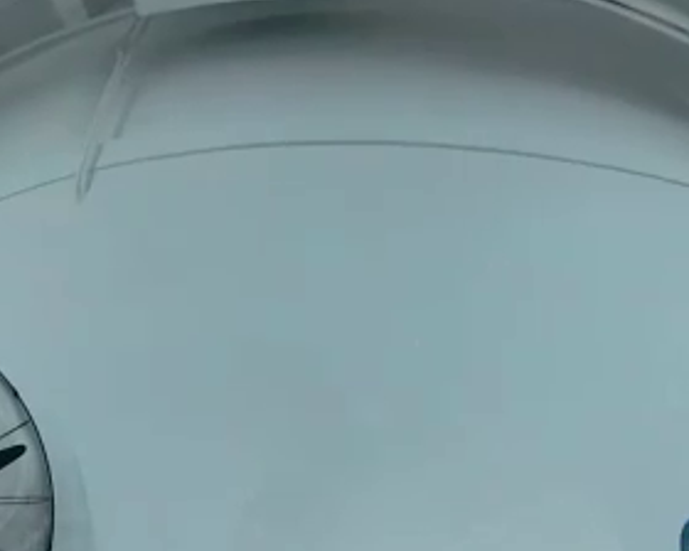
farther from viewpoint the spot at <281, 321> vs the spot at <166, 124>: the spot at <166, 124>
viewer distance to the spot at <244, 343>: 97.3 centimeters
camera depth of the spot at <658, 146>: 124.8 centimeters
